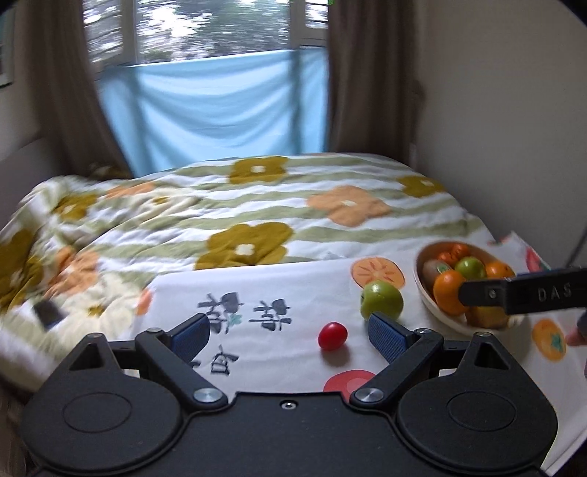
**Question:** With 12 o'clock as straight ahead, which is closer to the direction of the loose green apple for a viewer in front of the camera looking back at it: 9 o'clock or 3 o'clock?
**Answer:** 9 o'clock

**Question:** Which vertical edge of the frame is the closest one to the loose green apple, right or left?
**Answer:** right

